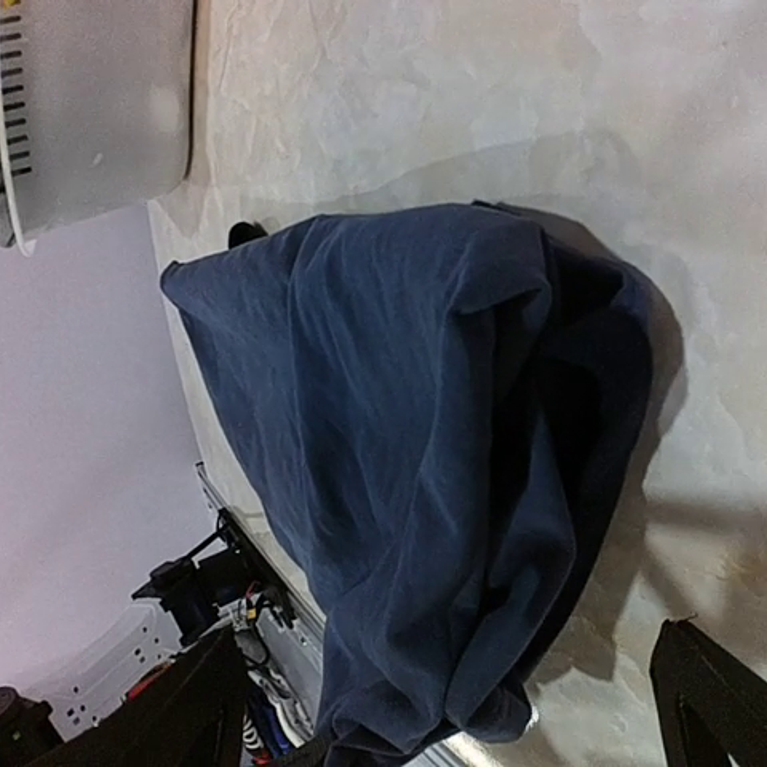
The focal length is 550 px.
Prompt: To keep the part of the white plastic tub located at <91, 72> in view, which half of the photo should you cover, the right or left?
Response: Right

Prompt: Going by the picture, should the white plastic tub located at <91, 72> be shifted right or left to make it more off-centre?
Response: Left

